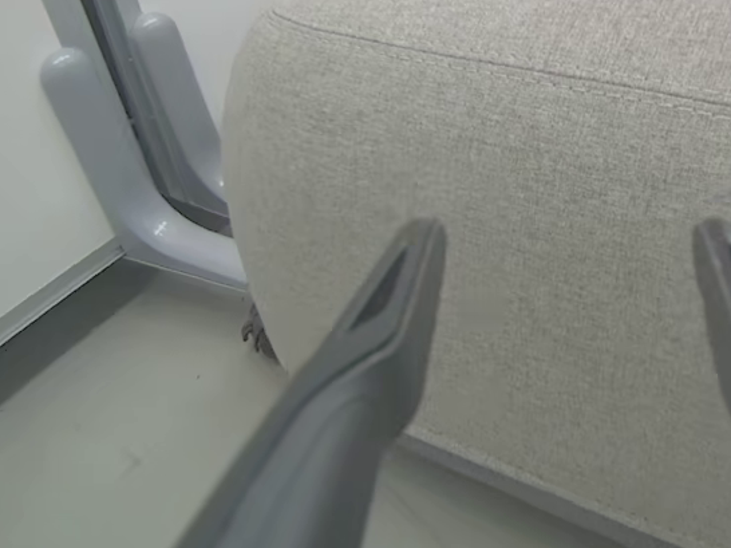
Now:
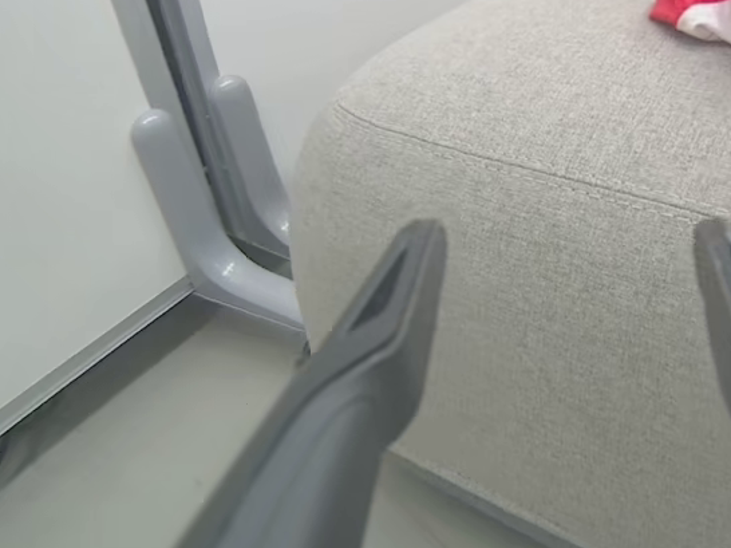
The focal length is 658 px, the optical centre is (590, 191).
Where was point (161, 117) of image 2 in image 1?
[75, 56]
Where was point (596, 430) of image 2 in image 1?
[586, 364]
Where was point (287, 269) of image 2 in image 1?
[228, 228]
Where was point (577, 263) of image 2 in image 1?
[562, 168]
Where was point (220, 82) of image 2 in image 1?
[142, 20]
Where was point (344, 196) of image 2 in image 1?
[284, 113]
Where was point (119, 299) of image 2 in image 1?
[38, 264]
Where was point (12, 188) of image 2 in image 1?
out of view
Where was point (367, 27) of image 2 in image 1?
out of view
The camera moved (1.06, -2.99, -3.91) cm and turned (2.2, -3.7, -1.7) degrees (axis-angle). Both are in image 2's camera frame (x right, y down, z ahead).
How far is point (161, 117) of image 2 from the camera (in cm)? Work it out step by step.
In image 1: (75, 56)
Lens distortion: too large to triangulate
Estimated depth ≈ 54.3 cm
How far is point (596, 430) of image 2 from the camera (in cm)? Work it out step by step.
In image 1: (586, 364)
Lens distortion: small
Corrected for the turn = (586, 364) rotated by (-2.2, 3.7, 1.7) degrees = (623, 392)
Shift in y = 392 - 430 = -38 px
Pixels from centre = 392 - 191 = 201 px
Depth = (focal length × move down - pixels from centre × move ahead) / shift = (658 × (-2.99) - 201 × (-3.91)) / (-38) = (-1967.42 - (-785.91)) / (-38) = -1181.51 / (-38) = 31.1 cm
